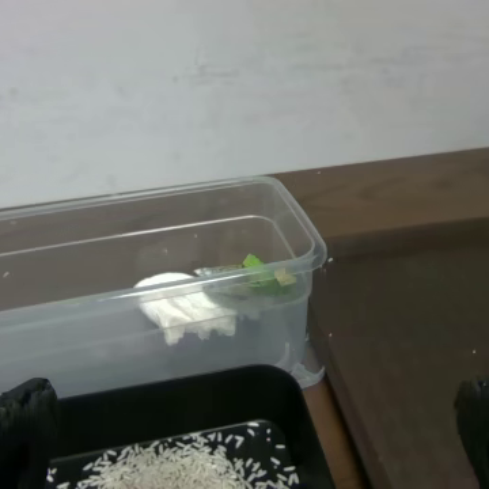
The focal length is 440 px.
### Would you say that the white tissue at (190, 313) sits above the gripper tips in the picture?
Yes

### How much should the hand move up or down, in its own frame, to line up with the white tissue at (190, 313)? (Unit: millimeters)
Down: 78 mm

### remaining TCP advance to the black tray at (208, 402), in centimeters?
Approx. 12.8 cm

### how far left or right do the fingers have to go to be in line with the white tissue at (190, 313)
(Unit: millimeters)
Left: 38 mm

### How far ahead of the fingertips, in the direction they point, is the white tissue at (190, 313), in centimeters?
Approx. 14.5 cm

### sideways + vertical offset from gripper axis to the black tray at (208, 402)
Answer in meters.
Left: 0.028 m and down: 0.132 m

